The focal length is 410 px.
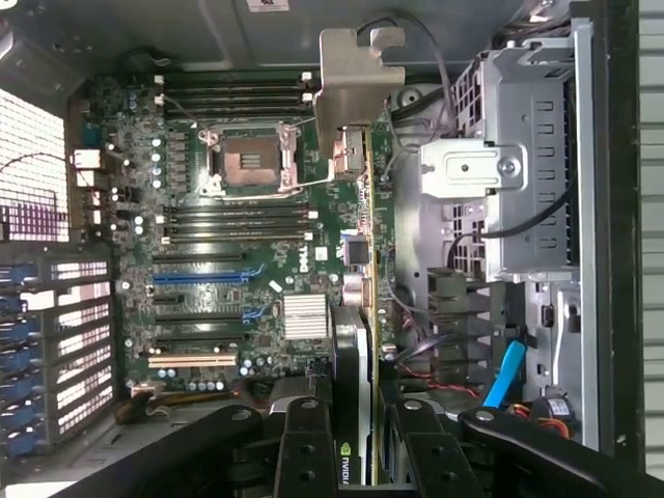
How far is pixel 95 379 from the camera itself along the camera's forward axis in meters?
0.372

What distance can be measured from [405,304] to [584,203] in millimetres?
197

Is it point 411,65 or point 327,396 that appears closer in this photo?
point 327,396

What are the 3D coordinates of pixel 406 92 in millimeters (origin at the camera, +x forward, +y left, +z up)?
(428, -79, 170)

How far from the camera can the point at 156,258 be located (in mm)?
405

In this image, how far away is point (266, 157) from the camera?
16.13 inches

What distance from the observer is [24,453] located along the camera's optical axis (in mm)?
296

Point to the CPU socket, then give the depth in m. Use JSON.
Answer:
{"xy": [250, 156], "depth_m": 0.409}

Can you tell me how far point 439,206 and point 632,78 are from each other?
0.195m

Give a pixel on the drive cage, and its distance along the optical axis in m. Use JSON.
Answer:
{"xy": [519, 134], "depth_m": 0.337}

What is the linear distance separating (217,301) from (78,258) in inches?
5.08

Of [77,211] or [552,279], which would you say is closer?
[552,279]

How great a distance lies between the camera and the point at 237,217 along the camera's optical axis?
410 millimetres

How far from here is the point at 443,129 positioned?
0.424 meters

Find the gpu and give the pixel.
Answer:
[357, 187]

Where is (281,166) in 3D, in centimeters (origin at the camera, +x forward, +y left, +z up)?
(41.0, 4.9, 8.8)

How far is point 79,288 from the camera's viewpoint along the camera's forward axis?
0.352 m

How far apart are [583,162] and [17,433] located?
1.446 ft

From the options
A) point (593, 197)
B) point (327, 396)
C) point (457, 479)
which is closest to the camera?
point (457, 479)

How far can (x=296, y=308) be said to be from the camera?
1.340 ft
